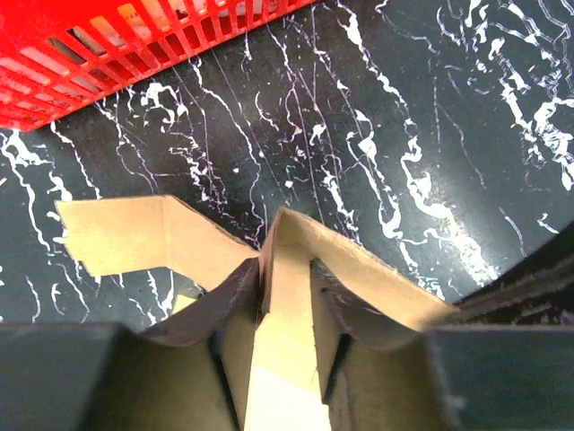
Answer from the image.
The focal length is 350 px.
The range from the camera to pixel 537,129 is 327 mm.
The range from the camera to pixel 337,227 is 317 mm.
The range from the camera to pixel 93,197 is 309 mm.
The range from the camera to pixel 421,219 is 320 mm.
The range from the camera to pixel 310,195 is 317 mm.
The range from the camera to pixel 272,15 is 299 mm.
